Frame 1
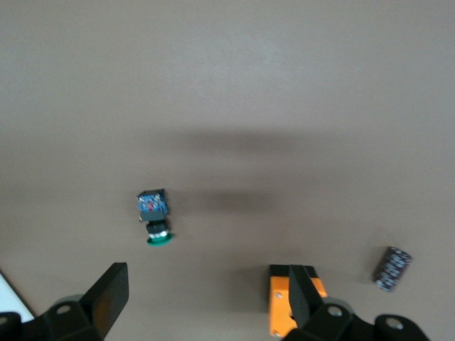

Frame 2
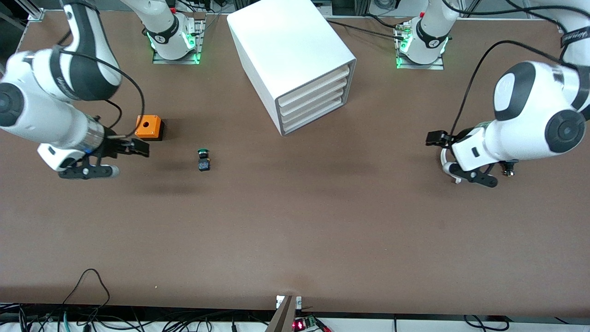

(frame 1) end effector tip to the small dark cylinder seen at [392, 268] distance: 35.6 centimeters
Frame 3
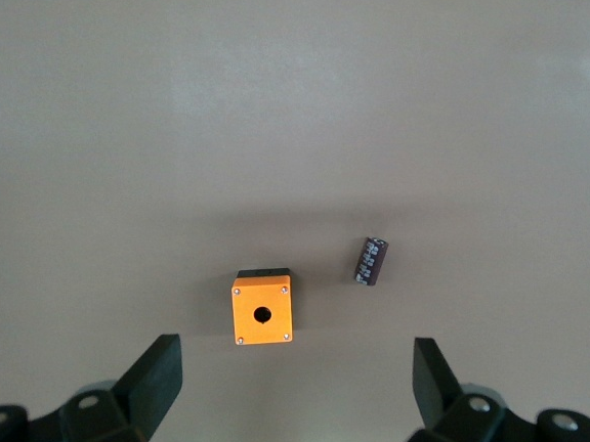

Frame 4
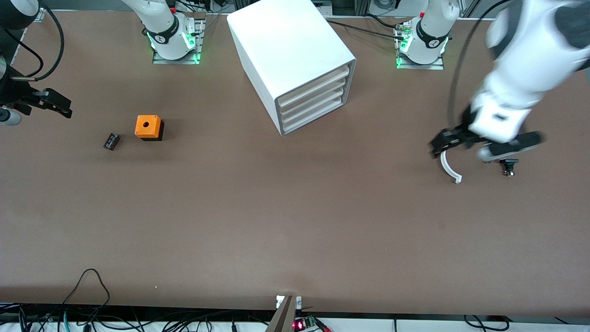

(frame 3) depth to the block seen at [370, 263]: 53.5 centimeters
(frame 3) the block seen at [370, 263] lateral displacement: Right 7.2 centimeters
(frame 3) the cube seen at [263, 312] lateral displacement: Left 6.9 centimeters
